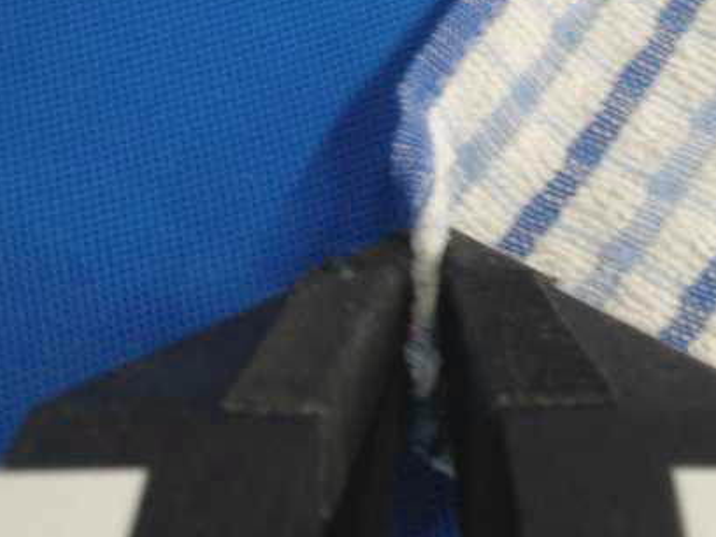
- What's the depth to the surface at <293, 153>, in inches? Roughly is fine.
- ~7 in
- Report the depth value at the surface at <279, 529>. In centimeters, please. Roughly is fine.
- ~8 cm
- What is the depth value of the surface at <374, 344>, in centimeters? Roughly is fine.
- ~12 cm
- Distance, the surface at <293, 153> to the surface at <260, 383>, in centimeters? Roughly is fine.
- ~8 cm
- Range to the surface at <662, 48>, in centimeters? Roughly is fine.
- ~18 cm
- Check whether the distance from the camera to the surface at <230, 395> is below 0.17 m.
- yes
